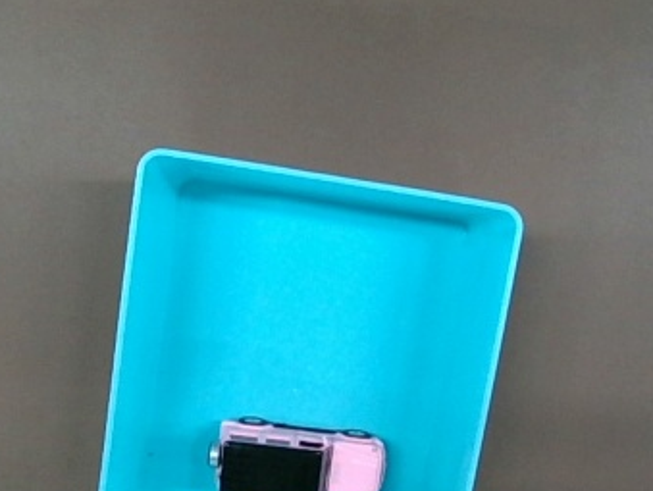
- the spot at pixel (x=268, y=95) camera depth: 56.8 centimetres
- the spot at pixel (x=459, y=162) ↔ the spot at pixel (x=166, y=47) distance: 23.3 centimetres
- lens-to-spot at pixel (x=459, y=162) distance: 57.2 centimetres
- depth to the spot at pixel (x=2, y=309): 56.5 centimetres
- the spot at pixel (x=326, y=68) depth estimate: 56.9 centimetres
